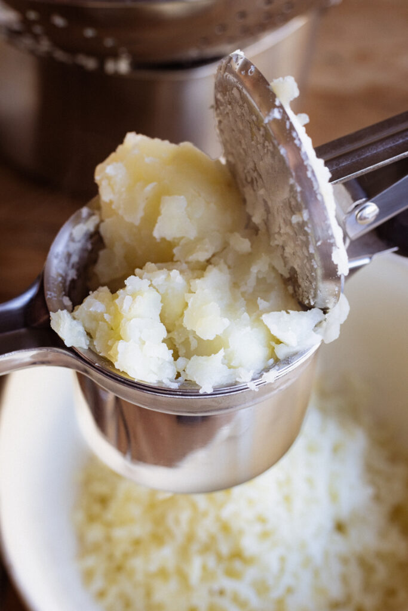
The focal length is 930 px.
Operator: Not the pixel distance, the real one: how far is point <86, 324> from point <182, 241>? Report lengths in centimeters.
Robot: 4.1 cm
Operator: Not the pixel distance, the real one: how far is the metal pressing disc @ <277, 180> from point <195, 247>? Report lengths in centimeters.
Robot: 4.3 cm
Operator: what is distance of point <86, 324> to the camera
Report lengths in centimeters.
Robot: 27.7 cm
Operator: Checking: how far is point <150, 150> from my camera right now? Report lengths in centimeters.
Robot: 29.9 cm
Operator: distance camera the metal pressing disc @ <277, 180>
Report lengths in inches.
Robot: 10.2 in
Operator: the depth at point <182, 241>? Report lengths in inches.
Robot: 11.5 in
